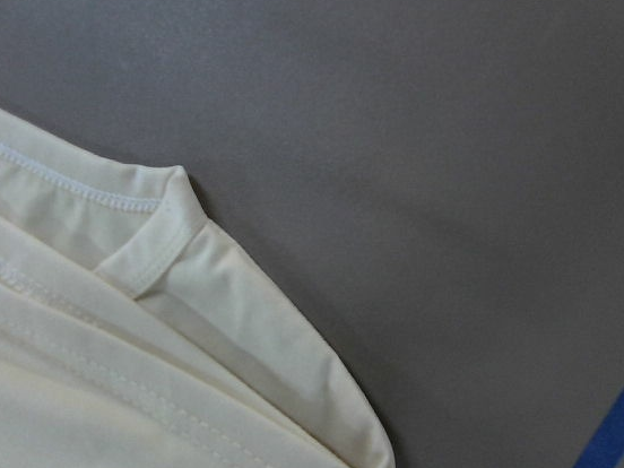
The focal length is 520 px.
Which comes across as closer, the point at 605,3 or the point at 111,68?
the point at 605,3

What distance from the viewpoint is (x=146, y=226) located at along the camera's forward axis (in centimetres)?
18.3

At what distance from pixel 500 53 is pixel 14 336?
0.639 ft

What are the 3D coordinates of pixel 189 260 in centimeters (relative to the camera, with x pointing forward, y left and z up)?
(17.9, 4.2, -0.9)

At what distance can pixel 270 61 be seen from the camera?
0.185 metres

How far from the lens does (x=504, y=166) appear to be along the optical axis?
0.170m

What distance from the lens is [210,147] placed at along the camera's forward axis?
18.7 cm

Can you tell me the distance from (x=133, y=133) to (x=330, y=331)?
3.98 inches

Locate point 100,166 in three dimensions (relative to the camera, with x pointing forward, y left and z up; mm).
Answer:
(192, 77, 25)

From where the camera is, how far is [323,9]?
0.182 metres

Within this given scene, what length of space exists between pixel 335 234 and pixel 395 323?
0.036 metres

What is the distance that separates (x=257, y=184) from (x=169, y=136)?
38 mm

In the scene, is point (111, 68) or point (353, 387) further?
point (111, 68)

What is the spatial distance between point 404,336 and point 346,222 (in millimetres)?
43

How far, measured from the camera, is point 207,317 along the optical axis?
180mm

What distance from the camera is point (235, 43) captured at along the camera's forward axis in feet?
0.615

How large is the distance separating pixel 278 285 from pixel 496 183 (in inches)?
3.16

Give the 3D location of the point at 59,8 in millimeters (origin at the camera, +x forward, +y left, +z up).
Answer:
(200, 96, 86)

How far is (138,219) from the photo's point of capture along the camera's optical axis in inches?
7.41

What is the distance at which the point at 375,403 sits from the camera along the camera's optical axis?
17.4 centimetres

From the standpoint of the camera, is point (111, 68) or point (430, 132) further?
point (111, 68)
